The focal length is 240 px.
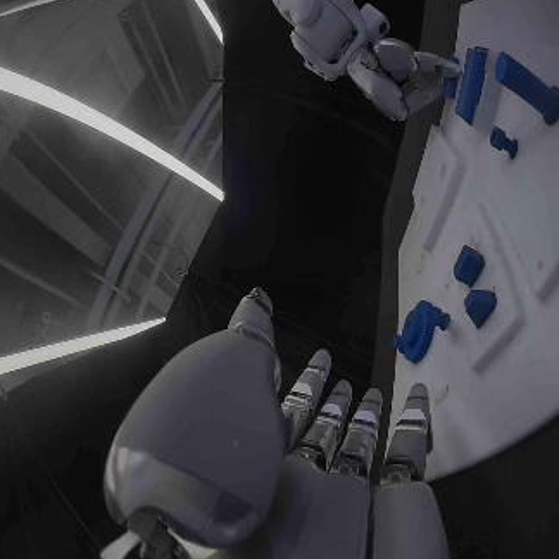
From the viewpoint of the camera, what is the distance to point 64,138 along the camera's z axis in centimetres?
131.4

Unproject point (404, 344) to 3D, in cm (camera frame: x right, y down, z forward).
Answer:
(13.2, 5.0, 22.4)

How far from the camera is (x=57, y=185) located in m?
1.355

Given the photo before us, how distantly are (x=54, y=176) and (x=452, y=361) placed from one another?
239.7cm

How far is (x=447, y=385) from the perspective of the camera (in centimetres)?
15.1

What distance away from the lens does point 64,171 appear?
1399 millimetres

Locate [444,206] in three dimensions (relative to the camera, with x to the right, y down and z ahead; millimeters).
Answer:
(182, -68, 224)

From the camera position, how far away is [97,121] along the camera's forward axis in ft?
3.603

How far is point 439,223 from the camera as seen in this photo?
0.229m

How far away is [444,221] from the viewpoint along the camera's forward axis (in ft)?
0.747

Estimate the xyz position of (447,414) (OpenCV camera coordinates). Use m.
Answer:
(0.128, 0.075, 0.139)

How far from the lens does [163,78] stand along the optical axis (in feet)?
7.290

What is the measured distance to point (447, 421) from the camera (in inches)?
5.36
